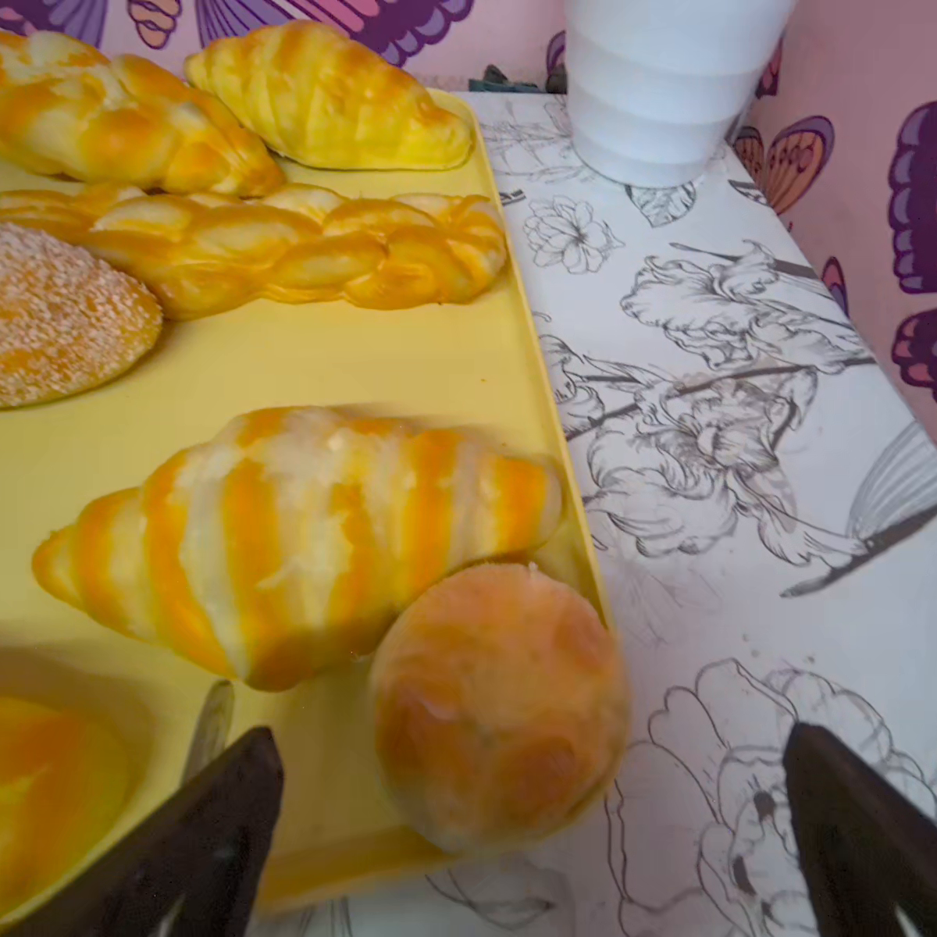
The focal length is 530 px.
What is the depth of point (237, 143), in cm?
26.5
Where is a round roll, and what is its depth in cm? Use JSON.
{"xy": [499, 707], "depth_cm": 12.6}
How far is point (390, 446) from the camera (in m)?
0.159
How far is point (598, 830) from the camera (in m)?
0.149
